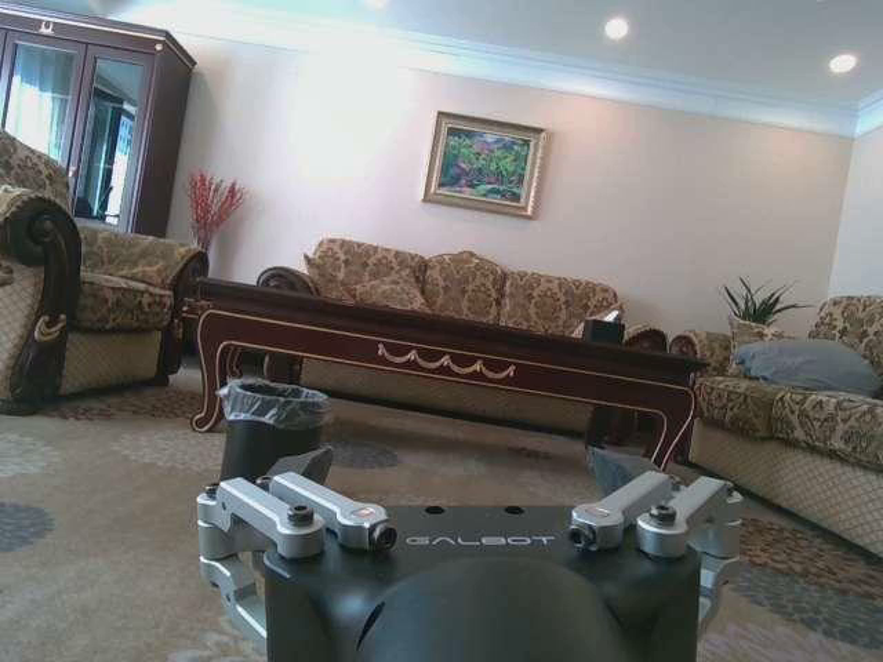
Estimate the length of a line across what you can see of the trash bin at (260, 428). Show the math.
Real span ≈ 20.0 cm
Edge pixels: (228, 429), (321, 428)
Span in the image = √((321 − 228)² + (429 − 428)²) = 93 px
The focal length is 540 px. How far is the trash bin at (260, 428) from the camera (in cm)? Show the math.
Depth = focal length × real span ÷ span in the image = 540 × 20.0 ÷ 93 = 116.1 cm
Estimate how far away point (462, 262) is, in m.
3.611
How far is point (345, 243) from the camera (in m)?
3.587
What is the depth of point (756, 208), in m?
3.835
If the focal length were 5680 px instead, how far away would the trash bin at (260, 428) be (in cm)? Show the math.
Depth = focal length × real span ÷ span in the image = 5680 × 20.0 ÷ 93 = 1221.5 cm
